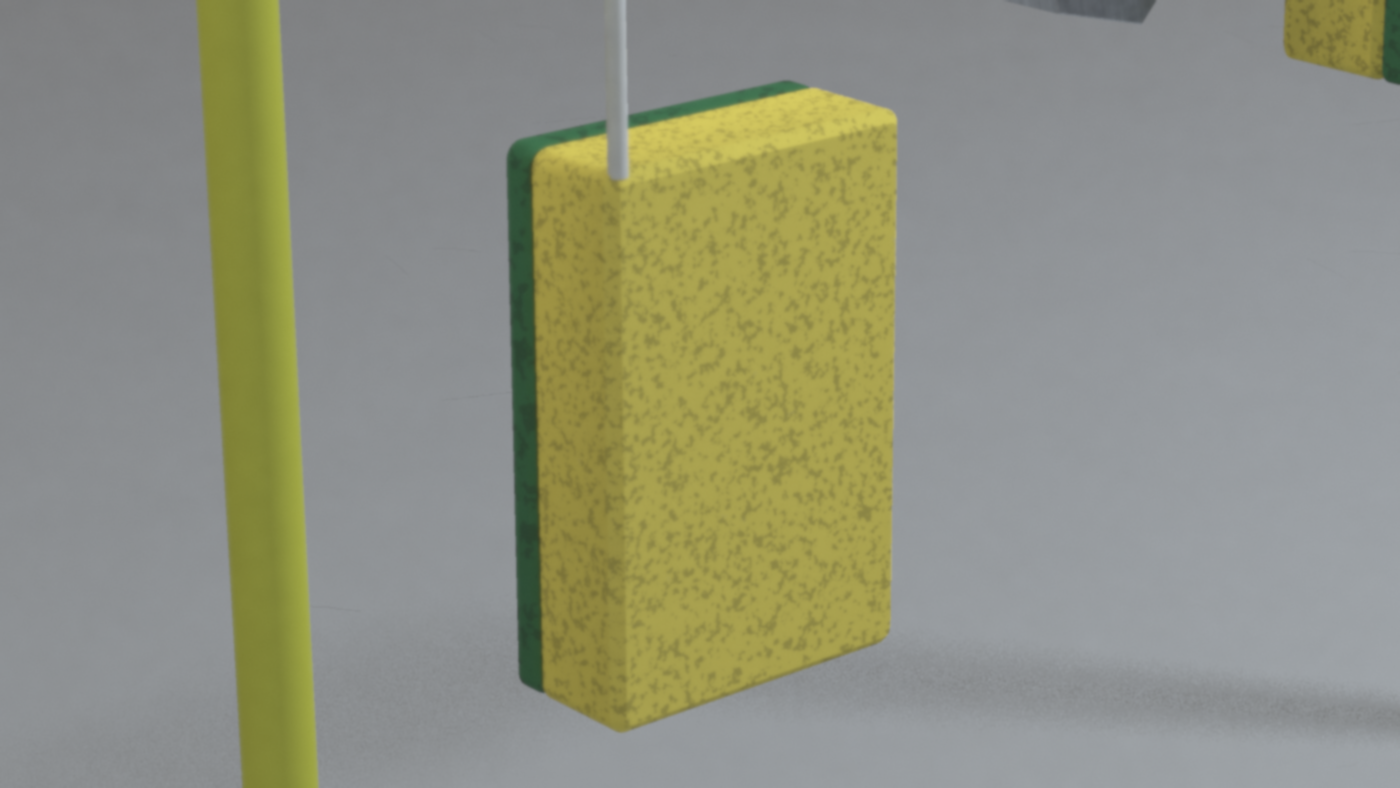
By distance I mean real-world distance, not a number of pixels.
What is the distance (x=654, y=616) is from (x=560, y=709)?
386mm

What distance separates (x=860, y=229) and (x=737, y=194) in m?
0.029

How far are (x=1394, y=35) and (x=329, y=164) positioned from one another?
0.871 metres

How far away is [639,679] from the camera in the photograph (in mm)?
610

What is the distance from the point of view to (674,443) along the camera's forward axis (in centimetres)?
60.2

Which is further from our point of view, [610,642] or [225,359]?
[610,642]

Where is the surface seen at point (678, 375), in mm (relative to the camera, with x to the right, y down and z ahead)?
(-4, -3, 598)

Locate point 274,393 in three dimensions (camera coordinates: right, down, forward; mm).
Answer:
(-63, 0, 540)

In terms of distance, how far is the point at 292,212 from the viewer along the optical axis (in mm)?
1428

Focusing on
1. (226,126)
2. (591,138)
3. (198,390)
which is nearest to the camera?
(226,126)

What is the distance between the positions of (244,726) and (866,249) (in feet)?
0.448

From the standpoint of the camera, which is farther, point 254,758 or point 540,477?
point 540,477

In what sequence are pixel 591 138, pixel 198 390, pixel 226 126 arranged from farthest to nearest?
pixel 198 390 → pixel 591 138 → pixel 226 126

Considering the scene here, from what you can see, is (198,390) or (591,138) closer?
(591,138)

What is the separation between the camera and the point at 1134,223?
140.2 centimetres

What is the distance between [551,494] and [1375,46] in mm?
178

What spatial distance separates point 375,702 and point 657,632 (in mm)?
397

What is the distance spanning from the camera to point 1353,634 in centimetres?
103.2

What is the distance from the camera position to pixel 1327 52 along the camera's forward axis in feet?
2.224

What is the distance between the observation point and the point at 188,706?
0.995 metres

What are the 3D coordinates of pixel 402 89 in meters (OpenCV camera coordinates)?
(-0.130, -0.133, 1.599)

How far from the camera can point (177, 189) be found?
57.44 inches

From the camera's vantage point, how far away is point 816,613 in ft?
2.079
